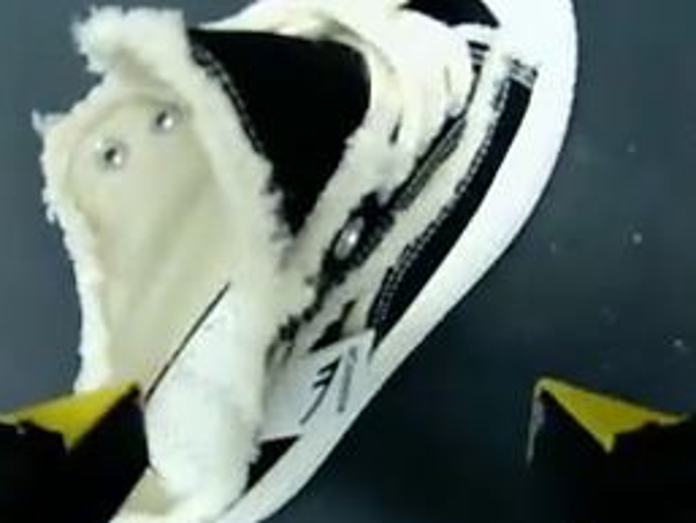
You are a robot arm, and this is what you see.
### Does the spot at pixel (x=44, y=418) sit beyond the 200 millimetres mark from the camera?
No.

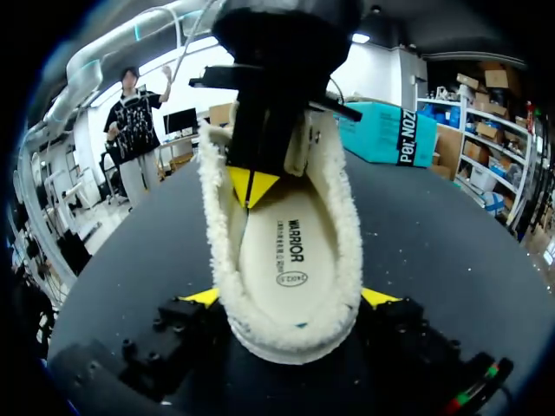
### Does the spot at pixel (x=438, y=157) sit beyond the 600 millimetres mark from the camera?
Yes.

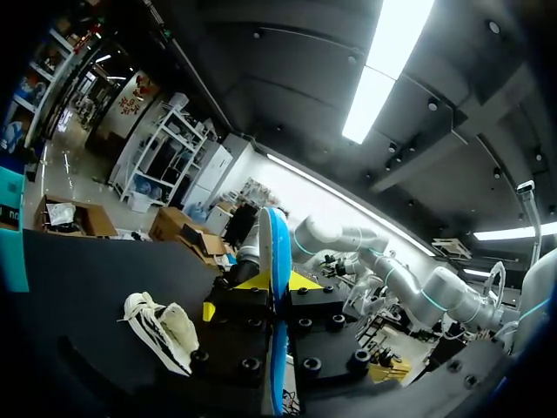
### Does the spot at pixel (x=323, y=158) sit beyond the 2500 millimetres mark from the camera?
Yes.

